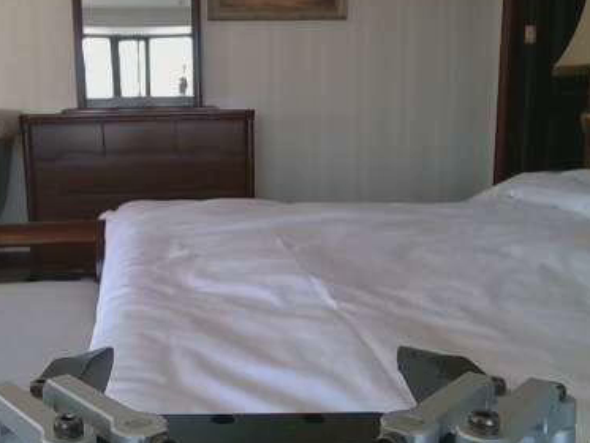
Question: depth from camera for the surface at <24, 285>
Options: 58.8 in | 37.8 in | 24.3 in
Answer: 58.8 in

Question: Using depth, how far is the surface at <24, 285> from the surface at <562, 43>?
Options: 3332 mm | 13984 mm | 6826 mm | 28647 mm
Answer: 3332 mm

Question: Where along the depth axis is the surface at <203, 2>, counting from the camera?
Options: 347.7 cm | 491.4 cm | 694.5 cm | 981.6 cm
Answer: 347.7 cm

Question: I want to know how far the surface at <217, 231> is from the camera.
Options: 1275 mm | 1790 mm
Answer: 1275 mm

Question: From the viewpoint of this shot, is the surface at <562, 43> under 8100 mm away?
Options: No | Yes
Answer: Yes

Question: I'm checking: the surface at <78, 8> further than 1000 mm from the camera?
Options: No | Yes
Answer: Yes

